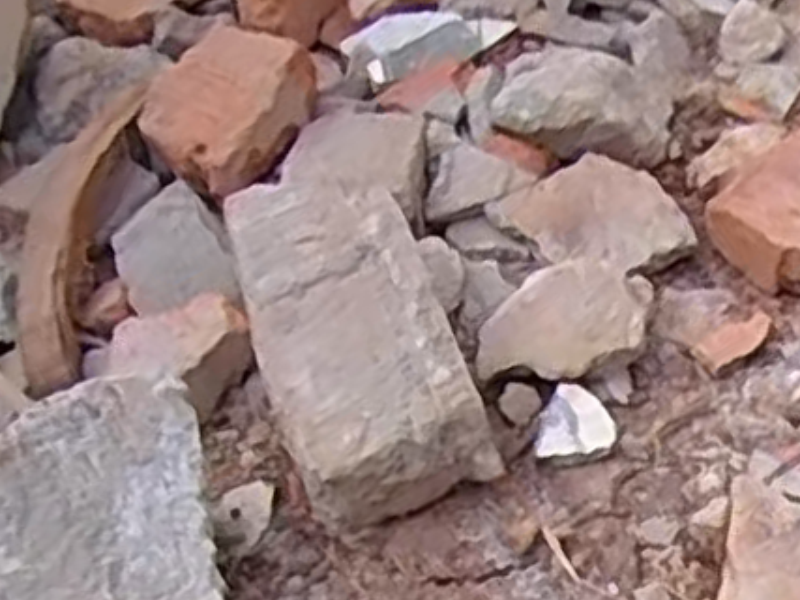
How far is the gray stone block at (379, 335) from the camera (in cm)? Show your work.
Endpoints: (281, 181), (416, 511)
Actual span ≈ 18.1 cm
Apparent span = sqrt((416 - 281)^2 + (511 - 181)^2) = 357 px
Focal length ≈ 1190 px
Depth = focal length * actual span / apparent span = 1190 * 18.1 / 357 = 60.3 cm
